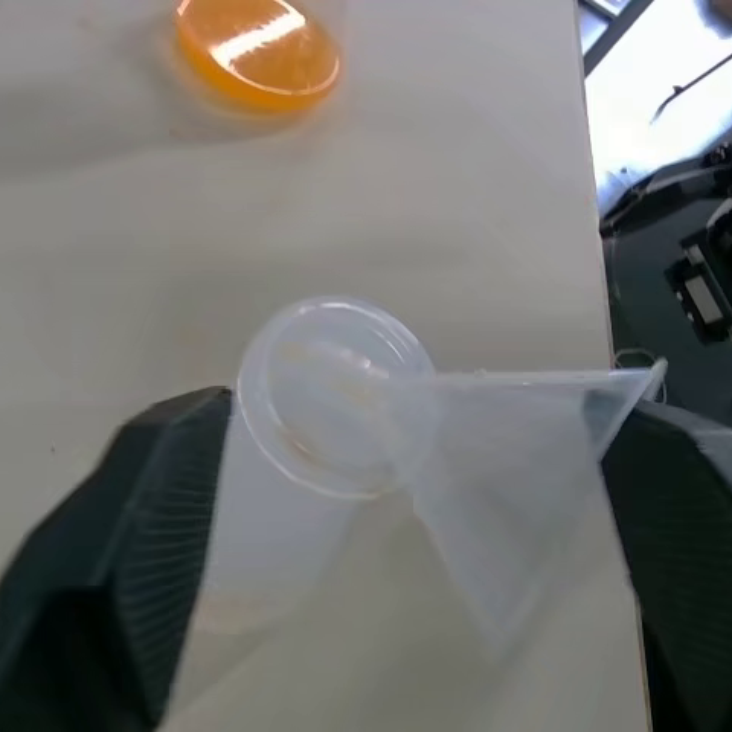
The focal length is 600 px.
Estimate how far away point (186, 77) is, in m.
0.335
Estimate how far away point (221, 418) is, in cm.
9.6
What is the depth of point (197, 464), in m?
0.082
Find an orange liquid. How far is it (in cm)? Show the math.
Pixel: (264, 54)
Opposite edges: (185, 55), (339, 55)
Apparent size = 339 - 185 = 154 px
Actual size ~ 9.4 cm
Distance from the camera = focal length * actual size / apparent size = 600 * 9.4 / 154 = 36.6 cm
